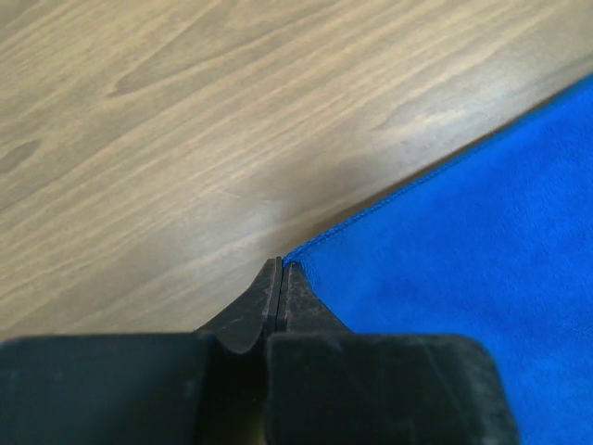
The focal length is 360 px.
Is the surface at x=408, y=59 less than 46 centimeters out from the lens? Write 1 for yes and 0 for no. 1
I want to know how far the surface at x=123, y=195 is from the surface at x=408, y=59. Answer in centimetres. 18
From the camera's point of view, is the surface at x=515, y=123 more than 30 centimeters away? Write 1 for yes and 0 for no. 0
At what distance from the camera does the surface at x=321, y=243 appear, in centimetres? 19
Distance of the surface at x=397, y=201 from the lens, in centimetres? 19
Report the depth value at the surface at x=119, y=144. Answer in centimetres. 21
